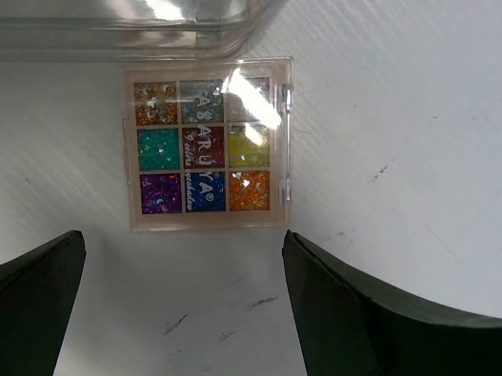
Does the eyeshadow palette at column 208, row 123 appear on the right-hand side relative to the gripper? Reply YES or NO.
YES
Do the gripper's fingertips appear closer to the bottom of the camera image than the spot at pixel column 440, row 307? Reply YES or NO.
NO.
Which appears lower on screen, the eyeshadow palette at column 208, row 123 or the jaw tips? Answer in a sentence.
The jaw tips are lower in the frame.
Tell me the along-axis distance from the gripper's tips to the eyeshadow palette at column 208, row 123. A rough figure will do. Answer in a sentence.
Only counting the approach direction, the eyeshadow palette at column 208, row 123 is forward of the fingertip plane by 4 cm.
